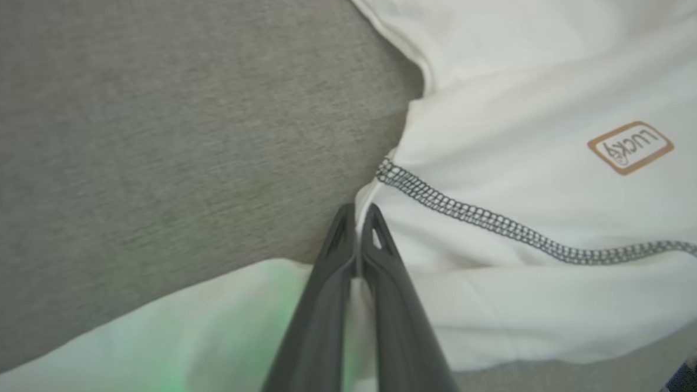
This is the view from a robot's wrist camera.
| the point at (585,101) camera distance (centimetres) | 13.4 |
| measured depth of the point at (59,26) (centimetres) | 8.8 |
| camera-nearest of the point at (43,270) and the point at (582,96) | point at (43,270) |
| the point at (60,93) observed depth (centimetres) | 8.6 |
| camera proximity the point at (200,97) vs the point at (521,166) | point at (200,97) |
